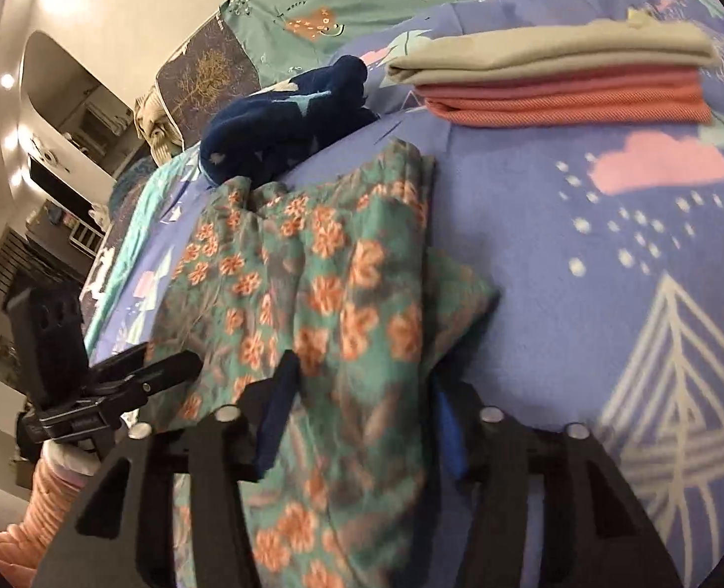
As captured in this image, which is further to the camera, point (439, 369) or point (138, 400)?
point (138, 400)

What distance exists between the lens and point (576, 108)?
114 mm

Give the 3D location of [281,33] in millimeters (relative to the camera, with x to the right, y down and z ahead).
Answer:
(-251, -816, 669)

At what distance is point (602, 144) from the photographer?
0.107 m

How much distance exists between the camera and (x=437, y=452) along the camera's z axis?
92 mm

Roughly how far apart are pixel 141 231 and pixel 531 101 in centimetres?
85.1

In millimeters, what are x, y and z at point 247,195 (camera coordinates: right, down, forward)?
(-96, -81, 233)

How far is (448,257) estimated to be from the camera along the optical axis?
0.393 feet

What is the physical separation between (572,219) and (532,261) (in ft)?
0.094

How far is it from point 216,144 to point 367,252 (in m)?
0.217

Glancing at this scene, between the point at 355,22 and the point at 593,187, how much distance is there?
2.845ft

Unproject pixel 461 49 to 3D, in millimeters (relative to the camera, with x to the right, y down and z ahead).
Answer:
(63, -149, 136)

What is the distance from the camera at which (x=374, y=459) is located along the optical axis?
88mm

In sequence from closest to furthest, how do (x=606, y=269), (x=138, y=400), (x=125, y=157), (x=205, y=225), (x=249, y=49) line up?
(x=606, y=269), (x=138, y=400), (x=205, y=225), (x=249, y=49), (x=125, y=157)

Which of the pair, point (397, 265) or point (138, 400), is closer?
point (397, 265)

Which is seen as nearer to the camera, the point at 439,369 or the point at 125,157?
the point at 439,369

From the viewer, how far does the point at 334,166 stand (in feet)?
0.768

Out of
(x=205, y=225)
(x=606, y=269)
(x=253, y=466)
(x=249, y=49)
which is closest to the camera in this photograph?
(x=253, y=466)

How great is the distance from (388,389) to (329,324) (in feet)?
0.133

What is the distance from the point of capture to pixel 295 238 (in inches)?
6.31

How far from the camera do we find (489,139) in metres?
0.152

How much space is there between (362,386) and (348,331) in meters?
0.020

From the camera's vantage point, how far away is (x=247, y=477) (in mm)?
65
